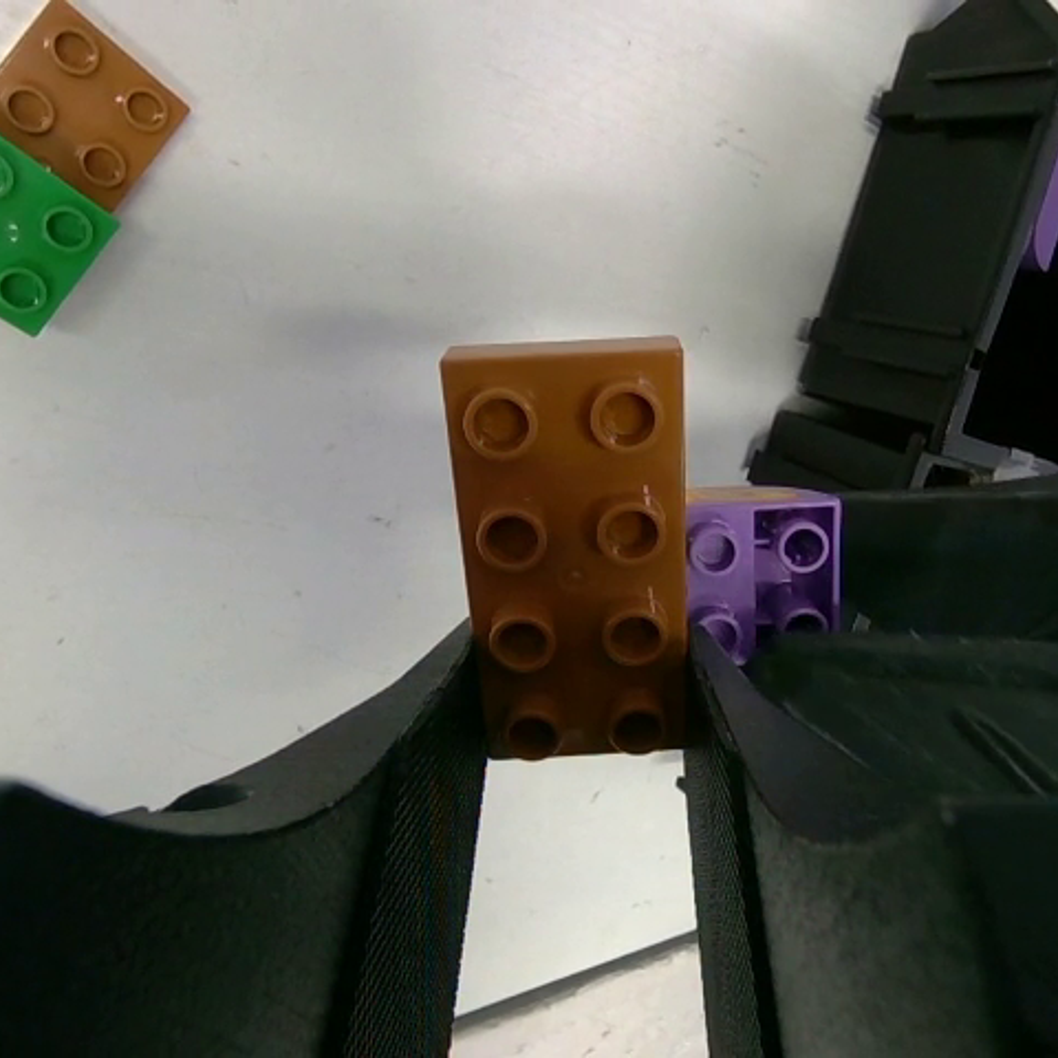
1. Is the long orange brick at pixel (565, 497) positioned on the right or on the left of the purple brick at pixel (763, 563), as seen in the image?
Left.
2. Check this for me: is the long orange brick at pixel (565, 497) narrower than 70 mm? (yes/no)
Yes.
